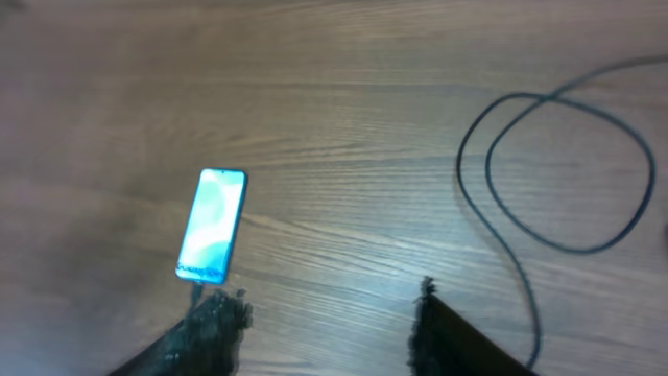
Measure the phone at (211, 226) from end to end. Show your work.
Actual size ≈ 16.0 cm
Edge pixels: (198, 281), (226, 169)
Size in pixels = sqrt((226 - 198)^2 + (281 - 169)^2) = 115 px
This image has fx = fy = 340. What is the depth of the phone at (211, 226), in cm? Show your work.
Distance = focal length * actual size / size in pixels = 340 * 16.0 / 115 = 47.3 cm
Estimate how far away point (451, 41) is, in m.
0.489
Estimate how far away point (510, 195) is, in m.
0.407
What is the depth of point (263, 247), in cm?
45.5
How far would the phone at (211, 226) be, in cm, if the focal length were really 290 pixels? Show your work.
Distance = focal length * actual size / size in pixels = 290 * 16.0 / 115 = 40.3 cm
